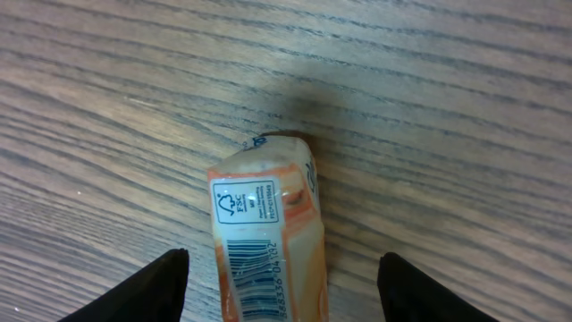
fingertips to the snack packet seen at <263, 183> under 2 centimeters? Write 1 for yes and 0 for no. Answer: 0
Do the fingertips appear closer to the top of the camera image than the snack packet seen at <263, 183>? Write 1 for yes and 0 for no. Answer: 0
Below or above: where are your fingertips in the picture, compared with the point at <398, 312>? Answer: above
